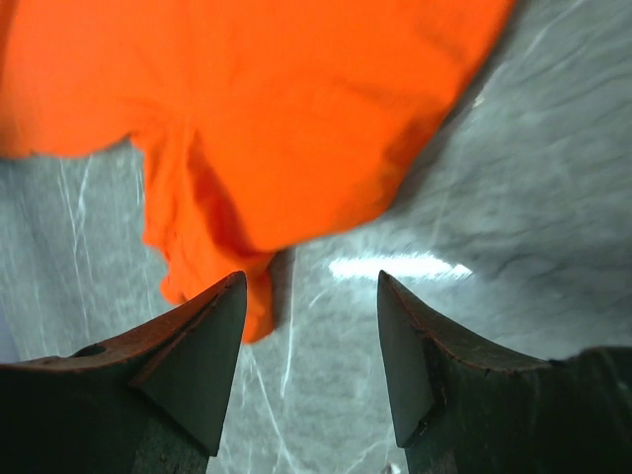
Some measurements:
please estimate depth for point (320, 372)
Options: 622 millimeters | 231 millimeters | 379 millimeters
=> 231 millimeters
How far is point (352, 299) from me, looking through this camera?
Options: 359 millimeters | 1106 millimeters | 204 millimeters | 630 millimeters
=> 204 millimeters
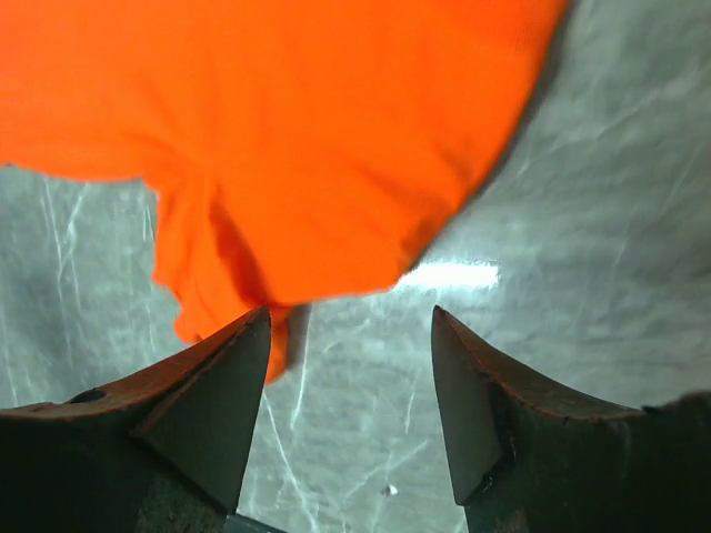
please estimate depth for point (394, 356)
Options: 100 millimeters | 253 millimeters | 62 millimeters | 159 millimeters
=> 253 millimeters
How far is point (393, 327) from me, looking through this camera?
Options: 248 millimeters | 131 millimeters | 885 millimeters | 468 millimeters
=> 248 millimeters
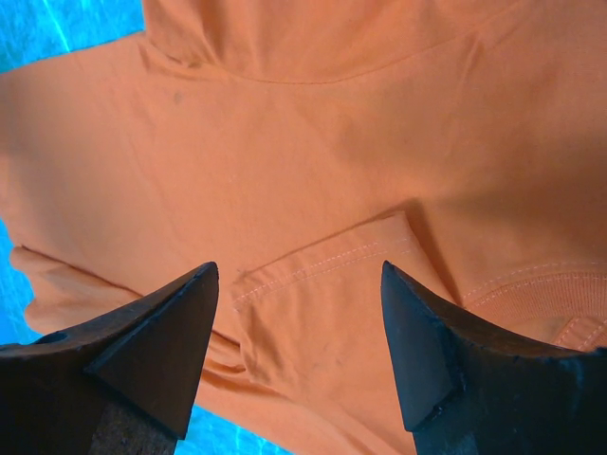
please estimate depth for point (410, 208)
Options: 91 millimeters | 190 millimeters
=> 190 millimeters
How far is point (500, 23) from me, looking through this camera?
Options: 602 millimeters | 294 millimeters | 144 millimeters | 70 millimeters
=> 144 millimeters
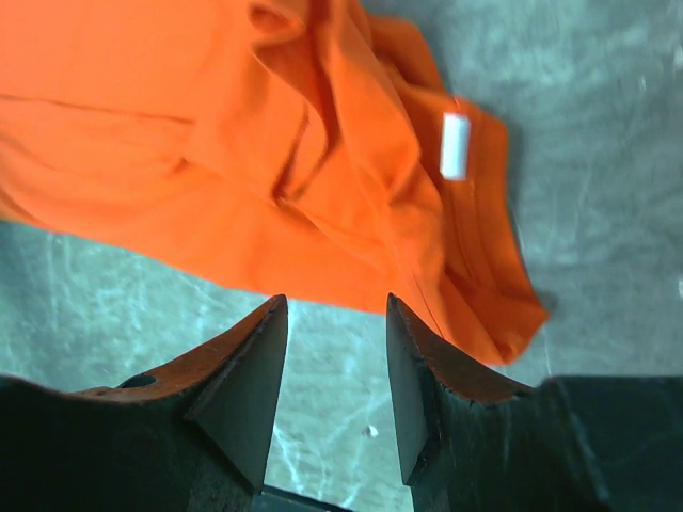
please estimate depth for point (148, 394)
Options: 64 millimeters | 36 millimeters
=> 64 millimeters
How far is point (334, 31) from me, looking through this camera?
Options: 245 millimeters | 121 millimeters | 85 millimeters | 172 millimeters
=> 172 millimeters
